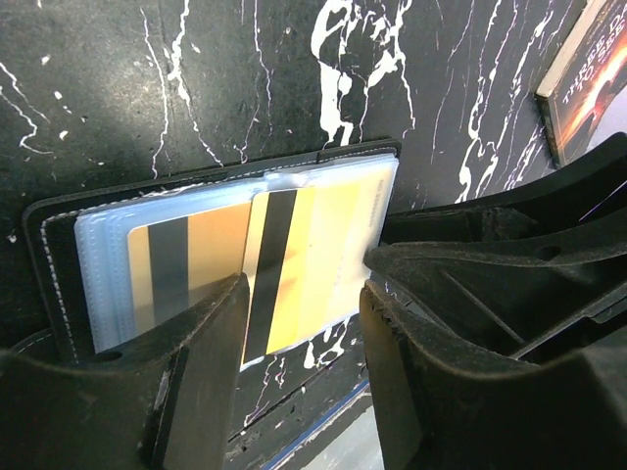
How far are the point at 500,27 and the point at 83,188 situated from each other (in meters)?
0.228

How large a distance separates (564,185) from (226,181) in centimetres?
15.1

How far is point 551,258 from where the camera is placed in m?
0.148

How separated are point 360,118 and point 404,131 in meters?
0.039

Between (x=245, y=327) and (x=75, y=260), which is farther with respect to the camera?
(x=245, y=327)

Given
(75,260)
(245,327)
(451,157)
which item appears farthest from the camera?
(451,157)

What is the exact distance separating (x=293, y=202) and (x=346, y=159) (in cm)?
3.5

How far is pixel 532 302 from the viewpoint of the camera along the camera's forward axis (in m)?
0.163

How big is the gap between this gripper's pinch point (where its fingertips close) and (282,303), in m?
0.028

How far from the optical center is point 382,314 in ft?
0.346

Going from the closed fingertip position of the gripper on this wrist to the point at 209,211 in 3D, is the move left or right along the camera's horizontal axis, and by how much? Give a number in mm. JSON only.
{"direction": "left", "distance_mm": 30}

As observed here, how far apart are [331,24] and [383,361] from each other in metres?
0.112

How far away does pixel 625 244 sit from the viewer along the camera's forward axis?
0.131 metres

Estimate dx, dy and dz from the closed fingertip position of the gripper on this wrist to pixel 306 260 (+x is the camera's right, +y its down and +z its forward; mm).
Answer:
(2, -9, 20)

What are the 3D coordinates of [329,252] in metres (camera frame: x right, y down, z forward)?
(0.011, 0.007, 0.177)

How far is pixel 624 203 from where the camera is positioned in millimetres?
164

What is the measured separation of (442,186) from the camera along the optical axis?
0.846 feet

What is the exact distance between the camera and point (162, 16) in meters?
0.096

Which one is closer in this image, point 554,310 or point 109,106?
point 109,106

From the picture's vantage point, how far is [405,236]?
21.4cm

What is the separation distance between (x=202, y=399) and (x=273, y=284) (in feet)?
0.252

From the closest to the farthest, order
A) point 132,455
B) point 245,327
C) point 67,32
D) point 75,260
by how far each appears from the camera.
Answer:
point 132,455, point 67,32, point 75,260, point 245,327

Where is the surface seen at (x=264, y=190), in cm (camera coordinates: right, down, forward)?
(-1.5, -1.7, 13.6)

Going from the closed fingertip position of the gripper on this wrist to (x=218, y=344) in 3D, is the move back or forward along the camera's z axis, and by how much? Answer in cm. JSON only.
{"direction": "back", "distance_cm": 4.5}

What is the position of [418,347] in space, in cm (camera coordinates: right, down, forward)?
(2.4, 2.3, 8.2)

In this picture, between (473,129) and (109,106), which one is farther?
(473,129)

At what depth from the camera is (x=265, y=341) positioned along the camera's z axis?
7.09 inches
